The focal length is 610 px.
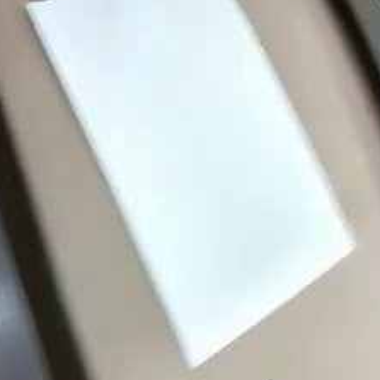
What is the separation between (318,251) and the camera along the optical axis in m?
0.555

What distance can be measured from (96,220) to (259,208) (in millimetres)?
159

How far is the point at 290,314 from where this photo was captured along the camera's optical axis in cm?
51.8

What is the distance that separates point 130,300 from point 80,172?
0.320 feet

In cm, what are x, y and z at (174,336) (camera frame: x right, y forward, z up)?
(-1.0, 44.3, -10.7)

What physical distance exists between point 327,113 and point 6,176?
35.9 cm

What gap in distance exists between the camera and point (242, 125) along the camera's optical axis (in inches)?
21.13

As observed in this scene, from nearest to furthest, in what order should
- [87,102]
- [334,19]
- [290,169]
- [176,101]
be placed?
[87,102]
[176,101]
[290,169]
[334,19]

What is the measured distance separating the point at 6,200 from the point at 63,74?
0.116 metres

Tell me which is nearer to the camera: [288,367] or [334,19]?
[288,367]

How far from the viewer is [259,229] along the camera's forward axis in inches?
20.39

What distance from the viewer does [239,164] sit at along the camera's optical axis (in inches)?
20.57

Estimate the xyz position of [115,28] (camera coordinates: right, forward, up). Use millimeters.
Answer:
(-58, 484, 131)

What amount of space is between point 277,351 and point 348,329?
98 mm

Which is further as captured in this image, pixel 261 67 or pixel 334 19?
pixel 334 19

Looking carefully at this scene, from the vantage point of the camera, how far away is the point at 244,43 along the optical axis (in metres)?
0.568

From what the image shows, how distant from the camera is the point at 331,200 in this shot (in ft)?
1.918

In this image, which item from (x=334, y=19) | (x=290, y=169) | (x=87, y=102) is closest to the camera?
(x=87, y=102)

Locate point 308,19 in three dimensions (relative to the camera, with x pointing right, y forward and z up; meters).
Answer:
(0.132, 0.642, 0.183)

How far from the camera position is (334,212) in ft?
1.912

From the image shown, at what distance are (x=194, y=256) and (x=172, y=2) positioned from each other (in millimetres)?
225

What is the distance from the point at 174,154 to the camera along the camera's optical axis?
0.484 metres
